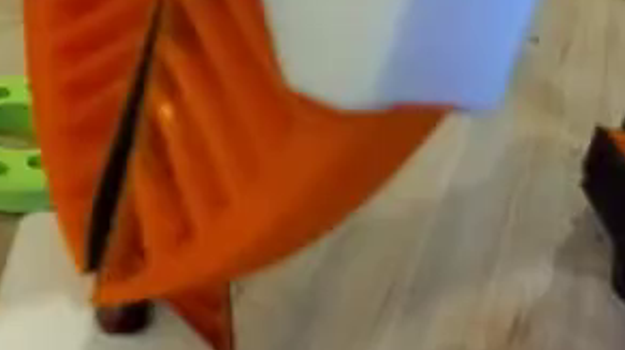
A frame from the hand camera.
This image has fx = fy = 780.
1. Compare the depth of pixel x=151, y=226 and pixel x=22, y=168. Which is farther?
Pixel x=22, y=168
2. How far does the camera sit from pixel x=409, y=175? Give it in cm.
47.3 cm
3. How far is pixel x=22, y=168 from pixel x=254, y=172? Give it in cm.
27.2 cm
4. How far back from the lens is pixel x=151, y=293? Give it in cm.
12.9 cm
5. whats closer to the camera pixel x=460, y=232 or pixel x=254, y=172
Pixel x=254, y=172
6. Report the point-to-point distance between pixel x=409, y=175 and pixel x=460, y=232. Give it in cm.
4.8 cm
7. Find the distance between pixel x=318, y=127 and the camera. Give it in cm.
10.6 cm
